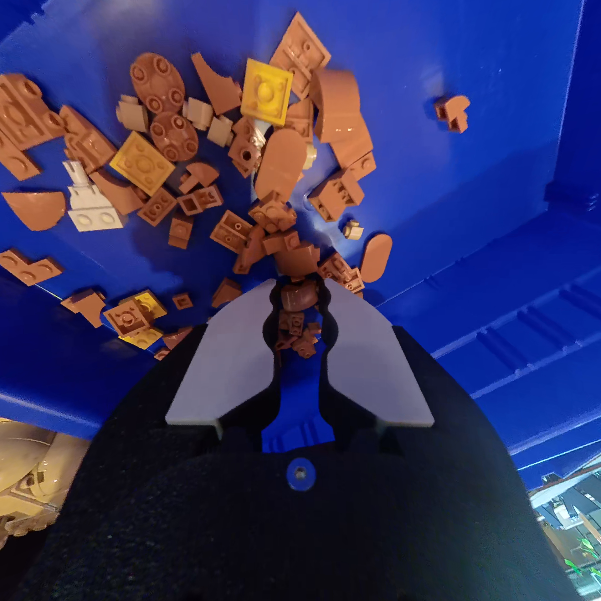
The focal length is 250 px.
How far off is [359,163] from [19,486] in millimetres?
207

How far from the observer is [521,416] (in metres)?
0.115

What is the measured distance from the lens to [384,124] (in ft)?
0.365

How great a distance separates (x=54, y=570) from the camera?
4.1cm

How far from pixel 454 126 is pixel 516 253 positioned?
9.1 centimetres

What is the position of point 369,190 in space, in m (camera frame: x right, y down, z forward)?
(0.035, -0.056, 0.128)

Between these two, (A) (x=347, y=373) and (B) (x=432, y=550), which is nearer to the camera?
(B) (x=432, y=550)

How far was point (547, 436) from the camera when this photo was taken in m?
0.109

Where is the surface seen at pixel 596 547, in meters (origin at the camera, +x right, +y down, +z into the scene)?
(4.250, 3.557, 3.625)

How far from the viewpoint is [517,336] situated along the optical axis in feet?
0.433

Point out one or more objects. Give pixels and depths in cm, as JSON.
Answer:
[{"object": "small brown curved brick", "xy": [297, 296], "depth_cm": 14.2}, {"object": "blue bin", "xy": [455, 227], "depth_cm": 15.5}]

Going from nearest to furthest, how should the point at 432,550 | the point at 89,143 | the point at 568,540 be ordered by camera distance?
1. the point at 432,550
2. the point at 89,143
3. the point at 568,540

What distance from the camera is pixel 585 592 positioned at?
3.702m

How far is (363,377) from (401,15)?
0.128 m

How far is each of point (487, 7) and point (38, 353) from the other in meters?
0.225

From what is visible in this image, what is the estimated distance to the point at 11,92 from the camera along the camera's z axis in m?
0.077

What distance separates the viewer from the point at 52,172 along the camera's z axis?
9.5 centimetres

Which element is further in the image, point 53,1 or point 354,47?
point 354,47
